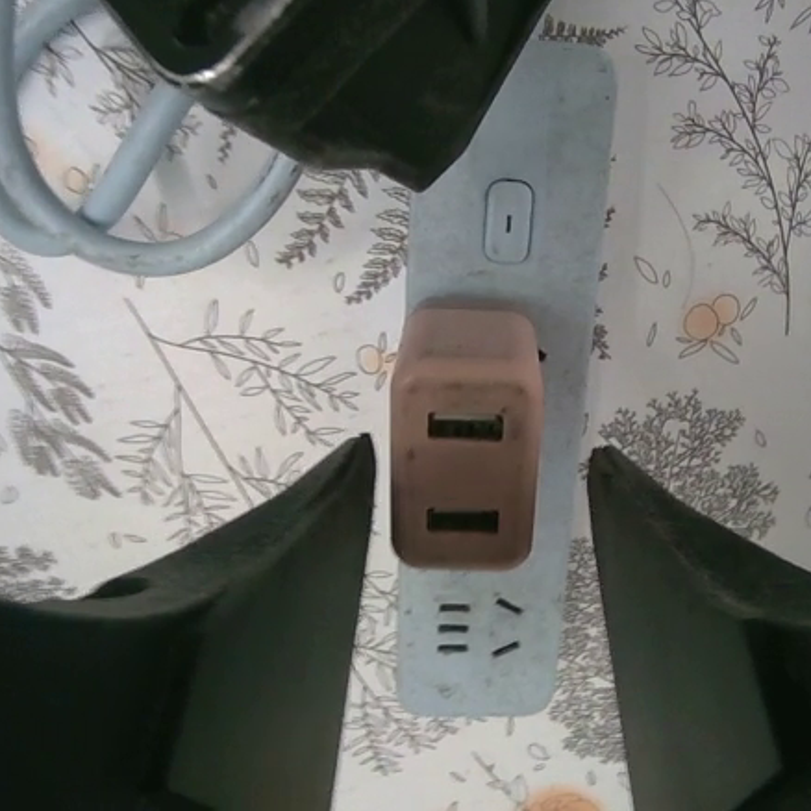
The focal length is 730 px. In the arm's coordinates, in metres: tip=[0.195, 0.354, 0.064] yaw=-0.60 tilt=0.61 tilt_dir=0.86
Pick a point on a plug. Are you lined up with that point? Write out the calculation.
Plug: at (467, 386)
Going straight down, the gripper lands at: (480, 457)
Gap right in the image: about -0.003 m
Gap up in the image: about 0.021 m
Image right, in the arm's axes = (cos(yaw), sin(yaw)) = (cos(-0.60), sin(-0.60)) = (0.825, -0.565)
Image up, in the arm's axes = (-sin(yaw), cos(yaw)) = (0.565, 0.825)
Move = gap right * image right + gap up * image up = -0.003 * (0.825, -0.565) + 0.021 * (0.565, 0.825) = (0.009, 0.019) m
Target = tip + move = (0.195, 0.354) + (0.009, 0.019) = (0.204, 0.373) m
Distance to move = sqrt(0.009^2 + 0.019^2) = 0.021 m
Lined up (within 0.02 m)? 0.021 >= 0.02, so no
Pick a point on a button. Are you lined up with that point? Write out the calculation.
Button: at (511, 199)
Going straight down, the gripper lands at: (480, 457)
Gap right in the image: about 0.009 m
Gap up in the image: about 0.050 m
Image right, in the arm's axes = (cos(yaw), sin(yaw)) = (cos(-0.60), sin(-0.60)) = (0.825, -0.565)
Image up, in the arm's axes = (-sin(yaw), cos(yaw)) = (0.565, 0.825)
Move = gap right * image right + gap up * image up = 0.009 * (0.825, -0.565) + 0.050 * (0.565, 0.825) = (0.036, 0.036) m
Target = tip + move = (0.195, 0.354) + (0.036, 0.036) = (0.231, 0.390) m
Distance to move = sqrt(0.036^2 + 0.036^2) = 0.051 m
Lined up (within 0.02 m)? 0.051 >= 0.02, so no
